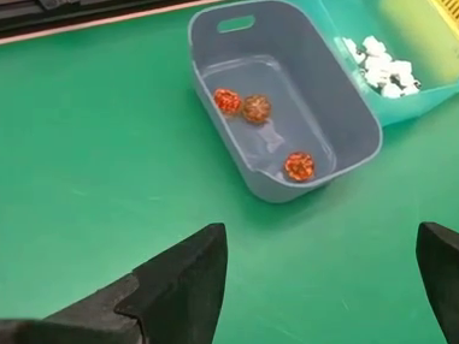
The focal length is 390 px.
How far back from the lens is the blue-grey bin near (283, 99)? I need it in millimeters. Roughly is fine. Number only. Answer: 348
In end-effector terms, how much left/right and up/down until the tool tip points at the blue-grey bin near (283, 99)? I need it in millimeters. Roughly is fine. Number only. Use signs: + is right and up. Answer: -14, 0
